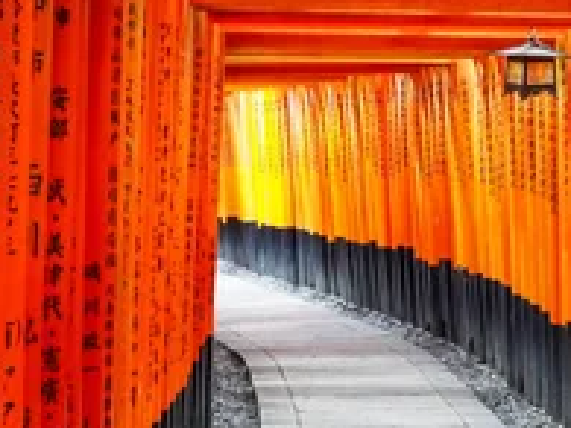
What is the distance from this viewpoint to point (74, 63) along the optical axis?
703 cm

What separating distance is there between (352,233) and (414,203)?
158 inches

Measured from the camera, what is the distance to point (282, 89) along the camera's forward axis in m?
28.7

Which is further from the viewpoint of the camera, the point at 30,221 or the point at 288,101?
the point at 288,101

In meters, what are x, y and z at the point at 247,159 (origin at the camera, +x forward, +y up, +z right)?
(33.91, 1.02, -0.71)

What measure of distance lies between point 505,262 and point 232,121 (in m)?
16.3

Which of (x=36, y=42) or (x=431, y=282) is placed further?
(x=431, y=282)

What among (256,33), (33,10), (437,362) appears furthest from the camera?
(437,362)

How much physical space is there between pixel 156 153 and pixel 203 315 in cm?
419

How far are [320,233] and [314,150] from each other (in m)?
1.77

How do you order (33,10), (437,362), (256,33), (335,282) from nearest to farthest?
(33,10) < (256,33) < (437,362) < (335,282)

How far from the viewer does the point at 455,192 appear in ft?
66.7

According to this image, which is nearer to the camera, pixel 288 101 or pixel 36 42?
pixel 36 42

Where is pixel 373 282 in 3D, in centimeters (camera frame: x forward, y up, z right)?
(2556, -99, 126)

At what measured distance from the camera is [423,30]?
13.6 meters

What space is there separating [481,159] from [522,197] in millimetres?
2049

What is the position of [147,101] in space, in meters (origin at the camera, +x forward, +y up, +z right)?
(9.48, 0.59, -0.72)

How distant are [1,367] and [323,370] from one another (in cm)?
1389

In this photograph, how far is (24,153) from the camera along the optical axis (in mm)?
6008

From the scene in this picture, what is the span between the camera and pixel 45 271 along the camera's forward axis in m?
6.76

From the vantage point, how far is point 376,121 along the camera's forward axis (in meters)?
23.9

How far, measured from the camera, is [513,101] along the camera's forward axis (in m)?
16.5

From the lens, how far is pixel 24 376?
6322 millimetres
